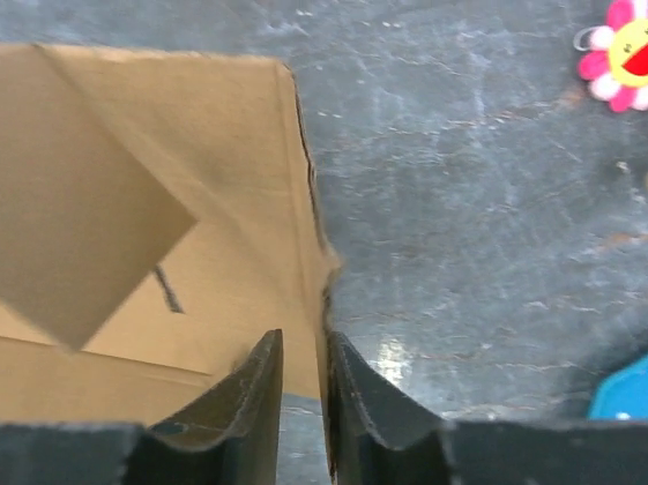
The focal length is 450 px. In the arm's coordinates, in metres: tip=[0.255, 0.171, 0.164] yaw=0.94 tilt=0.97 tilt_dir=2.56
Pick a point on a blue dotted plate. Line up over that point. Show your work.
Blue dotted plate: at (645, 392)
Going straight down, the gripper lands at: (325, 332)
Gap right in the image ≈ 0.191 m
Gap up in the image ≈ -0.036 m
Image right, in the arm's axes = (cos(yaw), sin(yaw)) = (cos(0.94), sin(0.94)) = (0.590, 0.808)
Image up, in the arm's axes = (-sin(yaw), cos(yaw)) = (-0.808, 0.590)
Move = gap right * image right + gap up * image up = 0.191 * (0.590, 0.808) + (-0.036) * (-0.808, 0.590) = (0.142, 0.133) m
Goal = tip + move = (0.255, 0.171) + (0.142, 0.133) = (0.397, 0.304) m
Distance to move = sqrt(0.142^2 + 0.133^2) = 0.195 m
Already lined up (within 0.02 m)? 0.195 >= 0.02, so no
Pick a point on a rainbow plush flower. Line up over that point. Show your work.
Rainbow plush flower: at (632, 66)
Going straight down, the gripper lands at: (325, 332)
Gap right in the image ≈ 0.196 m
Gap up in the image ≈ 0.166 m
Image right, in the arm's axes = (cos(yaw), sin(yaw)) = (cos(0.94), sin(0.94)) = (0.590, 0.808)
Image up, in the arm's axes = (-sin(yaw), cos(yaw)) = (-0.808, 0.590)
Move = gap right * image right + gap up * image up = 0.196 * (0.590, 0.808) + 0.166 * (-0.808, 0.590) = (-0.018, 0.256) m
Goal = tip + move = (0.255, 0.171) + (-0.018, 0.256) = (0.237, 0.427) m
Distance to move = sqrt((-0.018)^2 + 0.256^2) = 0.257 m
Already lined up (within 0.02 m)? 0.257 >= 0.02, so no
